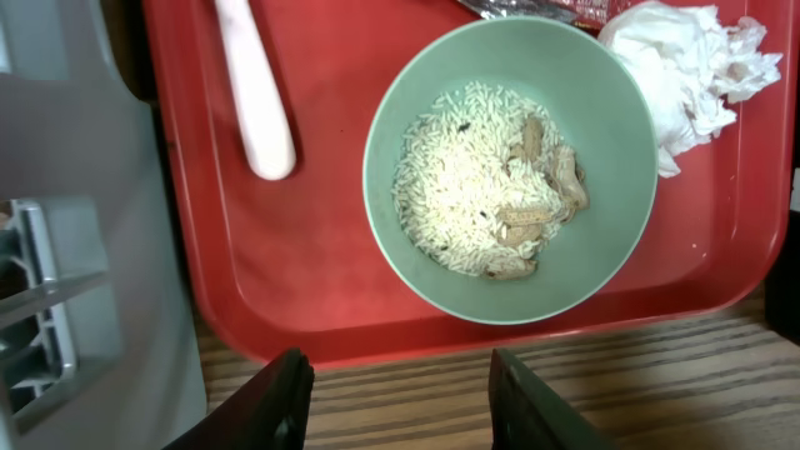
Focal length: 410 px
Q1. Quick sanity check: is the pale green bowl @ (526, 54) closer than 20 centimetres to the end effector tips?
A1. Yes

